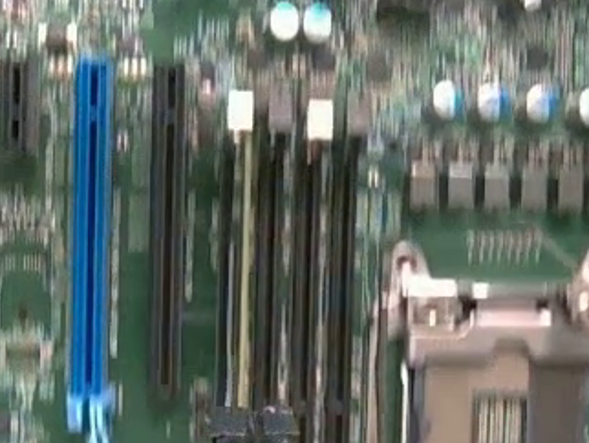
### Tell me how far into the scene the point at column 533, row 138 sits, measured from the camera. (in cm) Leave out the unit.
21.3

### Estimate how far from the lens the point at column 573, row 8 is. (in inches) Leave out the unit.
8.4

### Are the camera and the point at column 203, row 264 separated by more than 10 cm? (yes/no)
Yes

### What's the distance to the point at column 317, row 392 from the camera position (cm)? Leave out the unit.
20.6

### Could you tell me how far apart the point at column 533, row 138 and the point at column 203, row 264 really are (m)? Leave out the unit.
0.100

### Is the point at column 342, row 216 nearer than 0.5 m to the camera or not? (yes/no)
Yes

